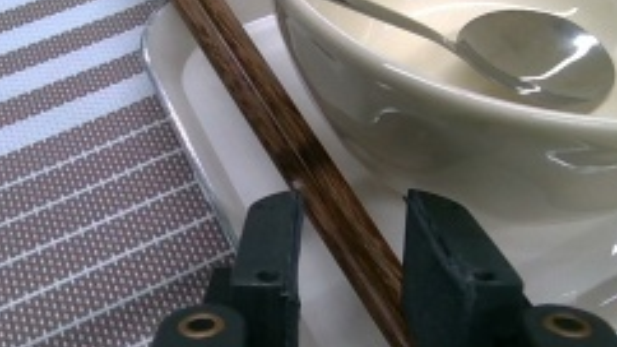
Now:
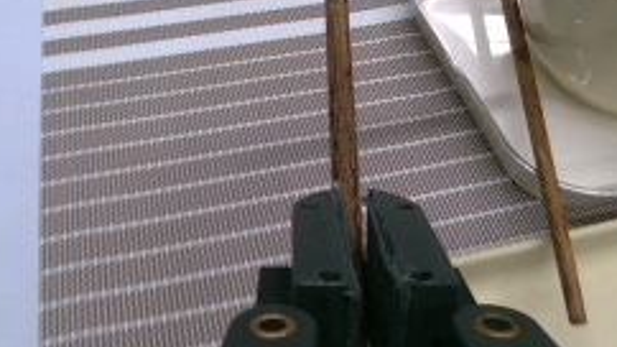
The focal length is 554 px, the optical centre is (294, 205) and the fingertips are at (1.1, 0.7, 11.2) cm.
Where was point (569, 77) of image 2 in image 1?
[398, 180]
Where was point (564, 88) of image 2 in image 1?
[393, 188]
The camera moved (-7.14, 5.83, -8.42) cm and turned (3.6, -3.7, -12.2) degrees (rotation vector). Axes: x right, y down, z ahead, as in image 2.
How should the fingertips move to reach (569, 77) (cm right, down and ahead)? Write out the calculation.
Same point in image 1: (398, 180)
Lens distortion: small
Without the rotation = (398, 180) rotated by (-3.6, 3.7, 12.2) degrees = (435, 241)
Disparity in y = 241 - 77 = 164 px
Pixels from centre = 241 - 205 = 36 px
Depth = (focal length * move down - pixels from centre * move ahead) / disparity = (554 * 5.83 - 36 * (-8.42)) / 164 = (3229.82 - (-303.12)) / 164 = 3532.94 / 164 = 21.5 cm
Right of the camera = (x - centre x) * depth / focal length = (569 - 294) * 21.5 / 554 = 10.7 cm
Down from the camera = (y - centre y) * depth / focal length = (77 - 205) * 21.5 / 554 = -5.0 cm
From the fingertips = (right, down, depth) - fingertips = (10.7, -5.0, 21.5) - (1.1, 0.7, 11.2) = (9.6, -5.7, 10.3) cm
Would closing now pinch that exact spot? no
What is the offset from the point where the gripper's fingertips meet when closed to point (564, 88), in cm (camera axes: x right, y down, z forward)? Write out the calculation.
Same point in image 1: (393, 188)
Lens distortion: small
Without the rotation = (393, 188) rotated by (-3.6, 3.7, 12.2) degrees = (428, 248)
Disparity in y = 248 - 88 = 160 px
Pixels from centre = 248 - 205 = 43 px
Depth = (focal length * move down - pixels from centre * move ahead) / disparity = (554 * 5.83 - 43 * (-8.42)) / 160 = (3229.82 - (-362.06)) / 160 = 3591.88 / 160 = 22.4 cm
Right of the camera = (x - centre x) * depth / focal length = (564 - 294) * 22.4 / 554 = 10.9 cm
Down from the camera = (y - centre y) * depth / focal length = (88 - 205) * 22.4 / 554 = -4.7 cm
From the fingertips = (right, down, depth) - fingertips = (10.9, -4.7, 22.4) - (1.1, 0.7, 11.2) = (9.8, -5.4, 11.2) cm
Would closing now pinch that exact spot? no
